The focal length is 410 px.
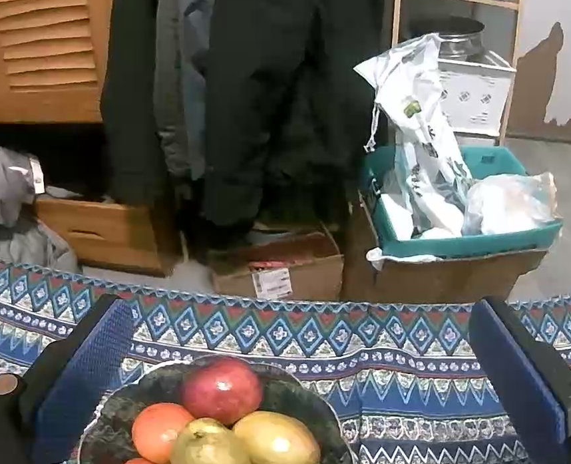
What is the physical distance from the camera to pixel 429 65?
666mm

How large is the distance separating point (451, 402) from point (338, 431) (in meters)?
0.145

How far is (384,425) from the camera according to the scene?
1.169 feet

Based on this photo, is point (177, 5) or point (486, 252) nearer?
point (177, 5)

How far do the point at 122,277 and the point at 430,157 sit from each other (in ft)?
2.604

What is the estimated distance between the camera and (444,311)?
46.7 centimetres

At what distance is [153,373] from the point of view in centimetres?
39.0

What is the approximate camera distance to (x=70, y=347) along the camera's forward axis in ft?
0.274

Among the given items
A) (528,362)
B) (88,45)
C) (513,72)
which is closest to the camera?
(528,362)

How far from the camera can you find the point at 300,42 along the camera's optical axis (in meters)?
0.571

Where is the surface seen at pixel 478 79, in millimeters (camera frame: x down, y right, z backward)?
(-316, 413, -757)

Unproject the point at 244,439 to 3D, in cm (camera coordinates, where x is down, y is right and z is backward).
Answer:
(18.4, -3.7, -32.7)

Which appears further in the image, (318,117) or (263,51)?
(318,117)

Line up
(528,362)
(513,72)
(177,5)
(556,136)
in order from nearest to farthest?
(528,362) < (177,5) < (513,72) < (556,136)

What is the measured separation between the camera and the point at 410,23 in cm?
89.4

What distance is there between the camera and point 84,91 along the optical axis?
69.7 cm

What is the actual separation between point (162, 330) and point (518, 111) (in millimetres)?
1812

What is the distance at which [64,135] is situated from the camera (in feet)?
2.983

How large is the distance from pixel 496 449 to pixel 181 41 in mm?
672

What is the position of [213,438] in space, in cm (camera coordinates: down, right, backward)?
(16.1, -5.5, -28.5)

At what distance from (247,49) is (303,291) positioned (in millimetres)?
509

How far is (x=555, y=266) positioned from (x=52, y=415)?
1.321 m

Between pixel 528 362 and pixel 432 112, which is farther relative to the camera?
pixel 432 112
